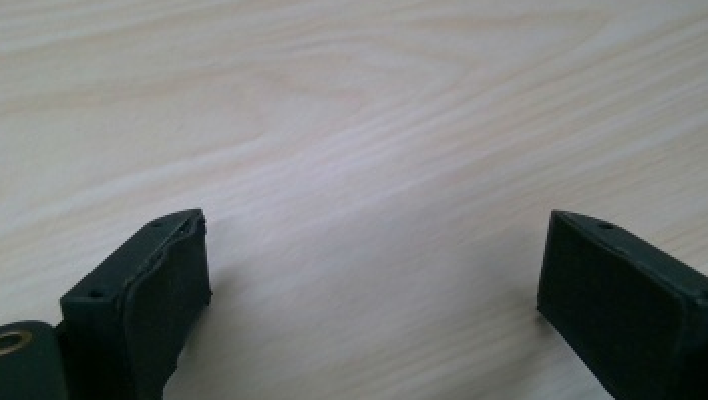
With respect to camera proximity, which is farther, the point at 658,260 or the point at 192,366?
the point at 192,366

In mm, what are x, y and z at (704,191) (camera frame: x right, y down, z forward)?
(103, -2, 131)

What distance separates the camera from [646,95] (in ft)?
0.486

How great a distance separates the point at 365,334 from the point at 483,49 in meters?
0.106

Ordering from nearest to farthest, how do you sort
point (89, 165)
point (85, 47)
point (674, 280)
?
point (674, 280)
point (89, 165)
point (85, 47)

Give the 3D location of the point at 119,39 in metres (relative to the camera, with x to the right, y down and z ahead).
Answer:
(-0.080, -0.055, 0.147)

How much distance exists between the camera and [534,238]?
121 mm

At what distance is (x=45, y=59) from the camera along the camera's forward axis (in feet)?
0.460

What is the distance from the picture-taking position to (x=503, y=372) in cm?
10.3

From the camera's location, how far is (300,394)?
0.319 ft

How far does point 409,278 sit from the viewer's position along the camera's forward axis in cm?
11.3

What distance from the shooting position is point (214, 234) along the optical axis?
0.376 feet

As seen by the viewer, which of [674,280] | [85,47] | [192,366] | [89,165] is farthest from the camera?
[85,47]

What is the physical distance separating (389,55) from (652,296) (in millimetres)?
111

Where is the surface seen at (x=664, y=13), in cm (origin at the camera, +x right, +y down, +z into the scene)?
(11.5, -6.9, 16.8)

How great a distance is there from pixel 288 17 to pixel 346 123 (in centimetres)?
5.1

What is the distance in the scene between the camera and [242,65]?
144mm

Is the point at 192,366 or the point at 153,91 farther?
the point at 153,91

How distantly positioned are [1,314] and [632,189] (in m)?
0.172

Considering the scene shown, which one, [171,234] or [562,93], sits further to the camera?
[562,93]

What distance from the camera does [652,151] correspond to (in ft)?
0.450

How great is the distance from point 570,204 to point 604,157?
0.84 inches

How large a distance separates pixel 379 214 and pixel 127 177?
72 mm
